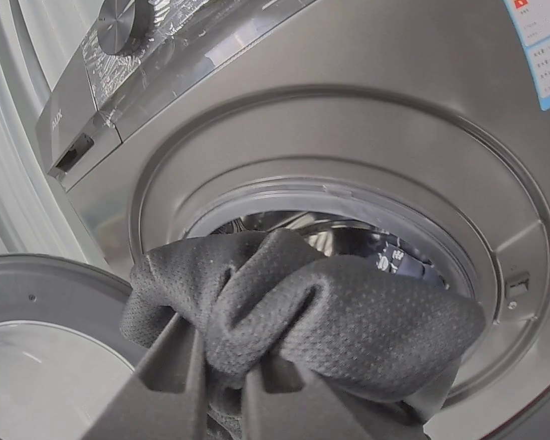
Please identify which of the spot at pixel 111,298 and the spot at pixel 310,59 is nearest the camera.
The spot at pixel 310,59

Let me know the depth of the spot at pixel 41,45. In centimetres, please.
68.9 cm

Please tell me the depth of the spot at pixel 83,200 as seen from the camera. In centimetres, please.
30.2 cm

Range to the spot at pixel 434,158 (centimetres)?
15.3 cm

